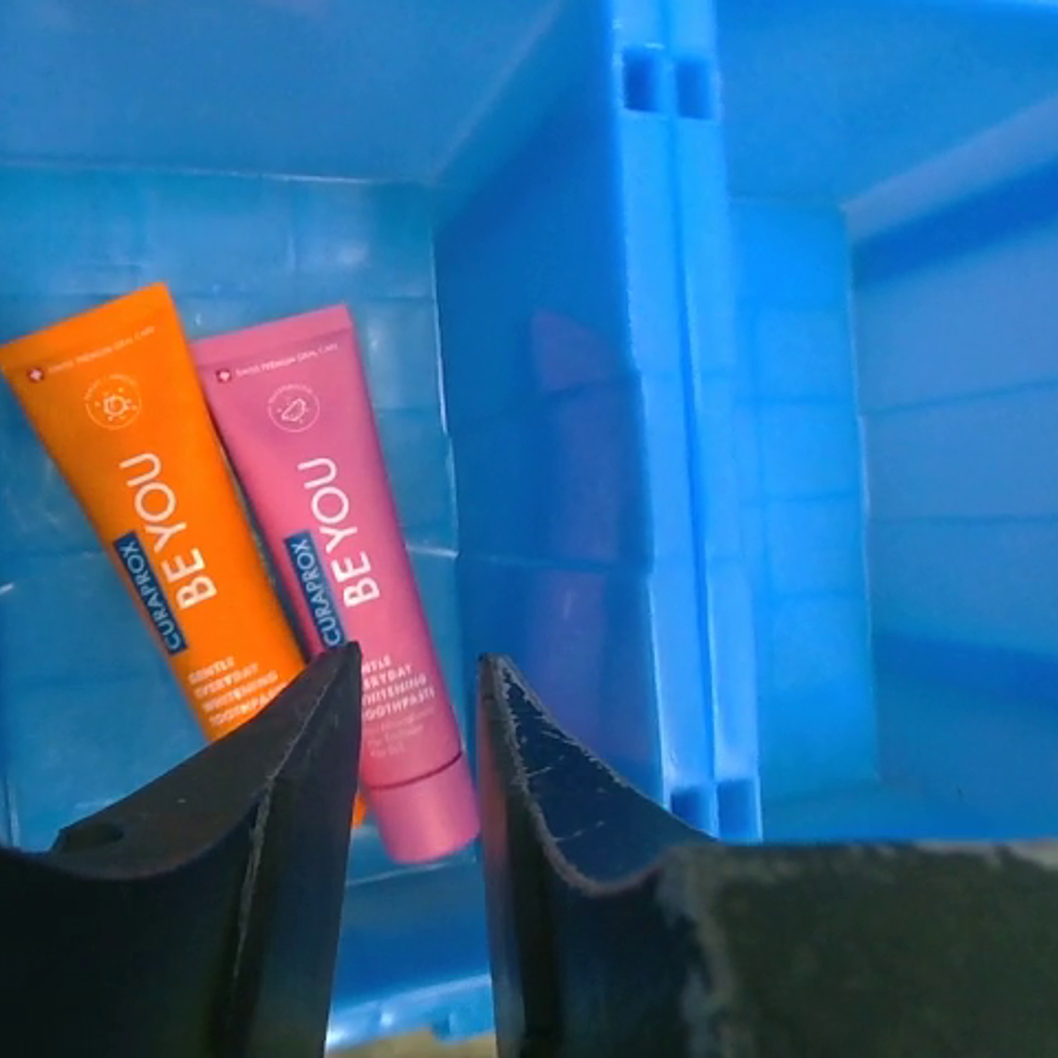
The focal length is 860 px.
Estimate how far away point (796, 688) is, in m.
0.295
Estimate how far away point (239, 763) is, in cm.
9.5
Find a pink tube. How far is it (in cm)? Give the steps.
Pixel: (285, 384)
Edges: (269, 325), (408, 860)
Size in the image = √((408 - 269)² + (860 - 325)²) = 553 px
Actual size ≈ 14.8 cm
Depth = focal length × actual size / size in the image = 860 × 14.8 / 553 = 23.0 cm
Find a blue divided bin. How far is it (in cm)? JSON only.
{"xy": [754, 303], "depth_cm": 29.0}
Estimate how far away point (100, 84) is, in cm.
18.4
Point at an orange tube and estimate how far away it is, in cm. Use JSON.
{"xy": [104, 384], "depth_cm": 21.5}
